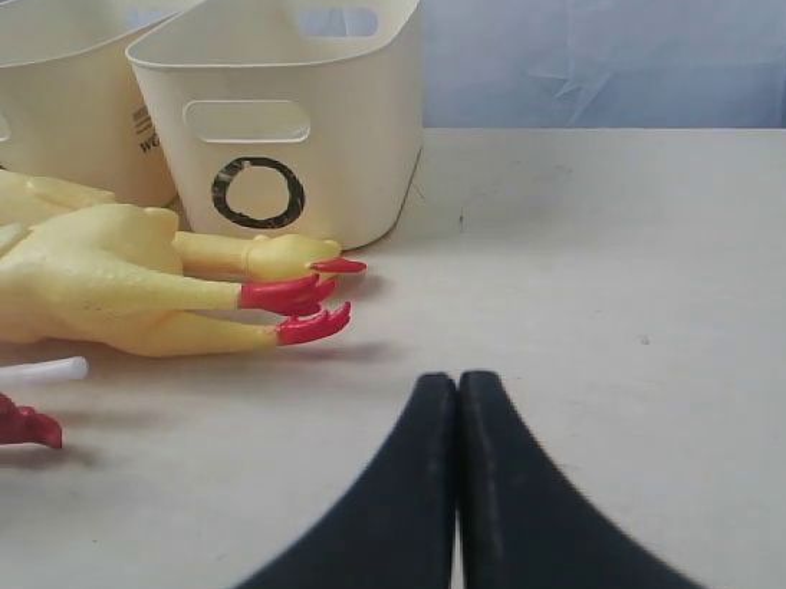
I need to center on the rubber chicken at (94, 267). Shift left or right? Left.
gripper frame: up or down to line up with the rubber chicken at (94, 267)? Shift down.
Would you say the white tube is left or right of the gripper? Hmm, left.
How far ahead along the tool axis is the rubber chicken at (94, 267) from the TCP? Roughly 24.8 cm ahead of the tips.
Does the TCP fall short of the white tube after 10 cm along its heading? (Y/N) Y.
